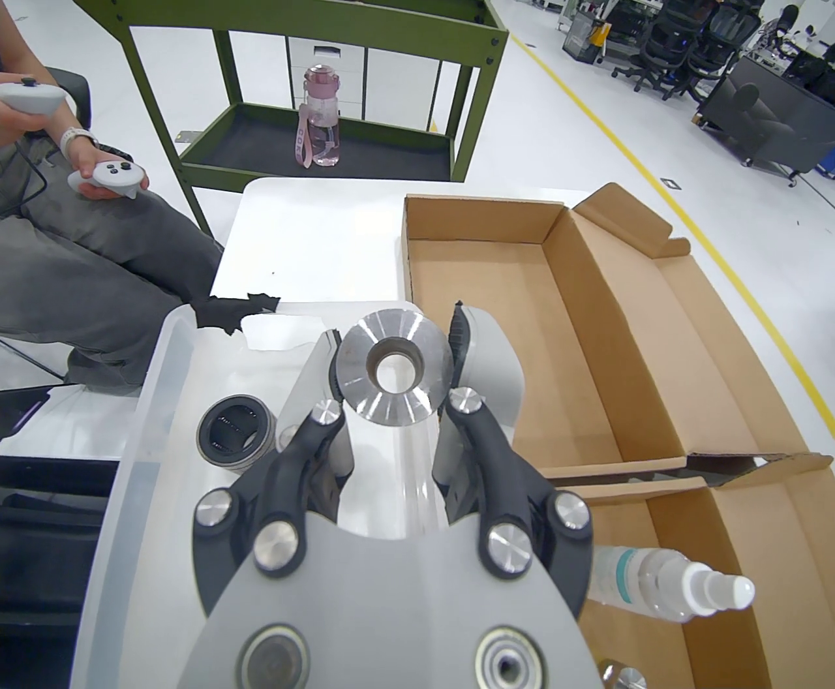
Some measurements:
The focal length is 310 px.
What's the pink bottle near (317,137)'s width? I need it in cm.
Roughly 9.6 centimetres.
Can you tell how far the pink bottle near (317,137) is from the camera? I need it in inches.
It's about 31.4 inches away.
